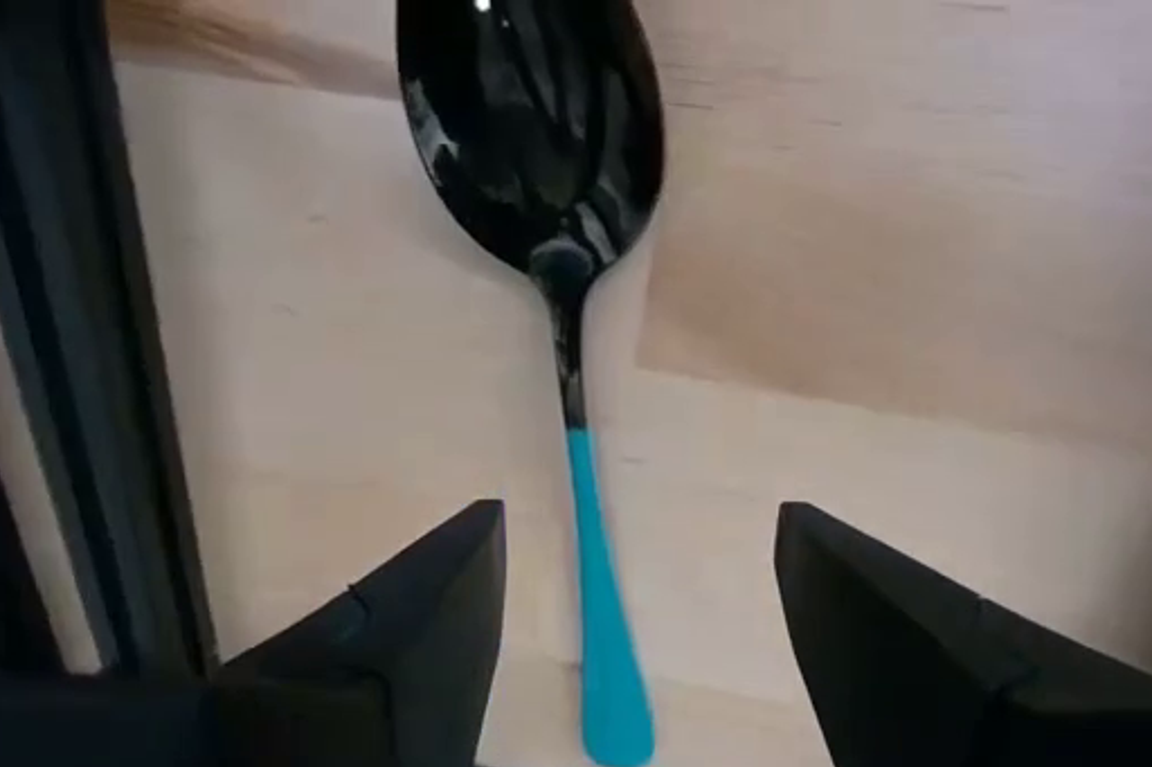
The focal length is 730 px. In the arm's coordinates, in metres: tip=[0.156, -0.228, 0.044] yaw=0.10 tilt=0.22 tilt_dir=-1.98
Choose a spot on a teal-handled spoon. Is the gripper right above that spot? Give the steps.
Teal-handled spoon: pixel (568, 338)
Going straight down, the gripper lands at: (658, 376)
Offset right in the picture ≈ -0.018 m
Offset up in the picture ≈ 0.010 m
Picture right, in the arm's axes = (cos(yaw), sin(yaw)) = (cos(0.10), sin(0.10)) = (0.995, 0.100)
Picture up, in the arm's axes = (-sin(yaw), cos(yaw)) = (-0.100, 0.995)
Move = offset right × picture right + offset up × picture up = -0.018 × (0.995, 0.100) + 0.010 × (-0.100, 0.995) = (-0.019, 0.008) m
New position = tip + move = (0.156, -0.228) + (-0.019, 0.008) = (0.137, -0.220) m
Length of the move = √((-0.019)² + 0.008²) = 0.021 m
Lined up (within 0.02 m)? 0.021 ≥ 0.02, so no
